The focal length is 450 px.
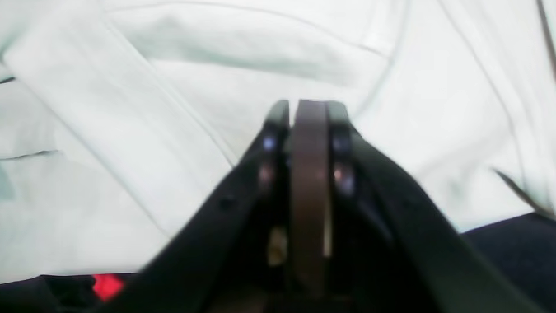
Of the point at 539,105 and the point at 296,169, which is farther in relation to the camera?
the point at 539,105

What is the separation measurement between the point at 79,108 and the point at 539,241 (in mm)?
224

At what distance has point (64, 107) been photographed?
24.1cm

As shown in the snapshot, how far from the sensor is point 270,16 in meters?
0.198

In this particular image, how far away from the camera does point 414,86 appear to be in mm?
185

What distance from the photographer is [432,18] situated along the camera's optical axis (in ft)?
0.588

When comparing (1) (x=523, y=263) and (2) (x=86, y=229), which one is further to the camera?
(2) (x=86, y=229)

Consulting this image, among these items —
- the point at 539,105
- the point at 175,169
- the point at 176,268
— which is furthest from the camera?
the point at 175,169

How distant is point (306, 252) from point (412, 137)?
111 millimetres

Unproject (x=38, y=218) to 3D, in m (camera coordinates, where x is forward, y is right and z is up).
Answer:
(0.276, -0.139, -0.037)

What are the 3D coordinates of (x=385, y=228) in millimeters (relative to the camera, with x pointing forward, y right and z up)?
(79, 19, -13)

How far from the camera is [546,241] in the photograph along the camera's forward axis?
6.79 inches

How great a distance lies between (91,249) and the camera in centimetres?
26.2

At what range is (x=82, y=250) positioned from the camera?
0.867 ft

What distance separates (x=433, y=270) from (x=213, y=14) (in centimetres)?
17.0

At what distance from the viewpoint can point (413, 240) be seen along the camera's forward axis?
0.237 feet

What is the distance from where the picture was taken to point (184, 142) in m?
0.229

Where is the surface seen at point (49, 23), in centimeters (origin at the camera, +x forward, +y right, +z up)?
(24.3, -11.5, 6.8)

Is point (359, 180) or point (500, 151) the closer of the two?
point (359, 180)

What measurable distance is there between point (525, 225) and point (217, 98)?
148mm

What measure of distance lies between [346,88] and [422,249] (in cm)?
13.3

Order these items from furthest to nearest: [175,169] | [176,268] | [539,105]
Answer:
[175,169] → [539,105] → [176,268]

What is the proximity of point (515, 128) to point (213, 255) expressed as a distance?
5.77 inches
